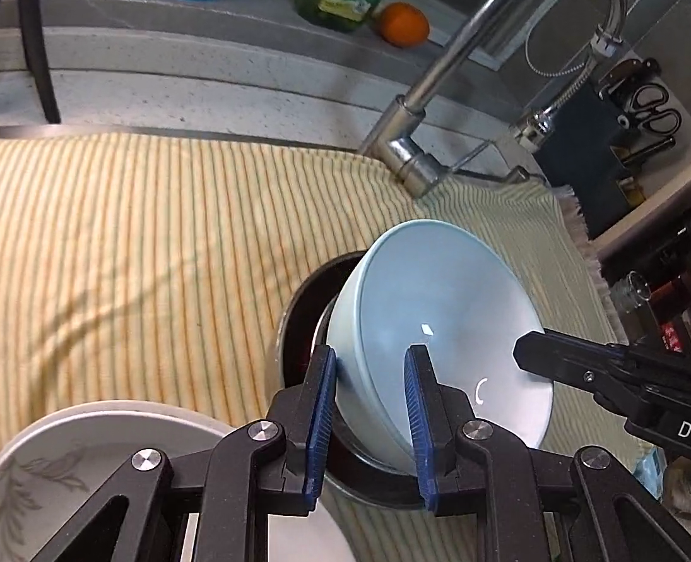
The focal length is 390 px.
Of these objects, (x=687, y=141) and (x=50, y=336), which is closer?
(x=50, y=336)

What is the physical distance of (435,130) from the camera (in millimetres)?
555

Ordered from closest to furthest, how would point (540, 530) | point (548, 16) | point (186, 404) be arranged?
1. point (540, 530)
2. point (186, 404)
3. point (548, 16)

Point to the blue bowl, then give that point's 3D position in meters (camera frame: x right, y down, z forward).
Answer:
(441, 323), at (0.044, 0.020, 0.175)

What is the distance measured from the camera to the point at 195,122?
1.142 feet

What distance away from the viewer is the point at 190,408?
0.657ft

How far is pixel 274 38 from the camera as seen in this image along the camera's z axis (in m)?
0.37

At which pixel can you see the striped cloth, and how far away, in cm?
(63, 241), 20.3 cm

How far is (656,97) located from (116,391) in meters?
0.69

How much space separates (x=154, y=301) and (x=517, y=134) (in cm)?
43.7

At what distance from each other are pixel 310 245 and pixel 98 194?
0.17 metres

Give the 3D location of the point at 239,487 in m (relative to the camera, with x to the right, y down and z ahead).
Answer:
(-0.020, 0.039, 0.064)

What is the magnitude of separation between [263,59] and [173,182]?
21.5 centimetres

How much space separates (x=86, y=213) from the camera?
21.9cm

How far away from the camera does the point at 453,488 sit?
0.219ft

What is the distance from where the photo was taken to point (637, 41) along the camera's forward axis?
0.45 meters

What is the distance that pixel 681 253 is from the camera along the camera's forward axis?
0.45m

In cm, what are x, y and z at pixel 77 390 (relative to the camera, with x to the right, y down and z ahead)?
(-14.9, 6.3, 17.3)

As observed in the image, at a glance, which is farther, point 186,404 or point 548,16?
point 548,16
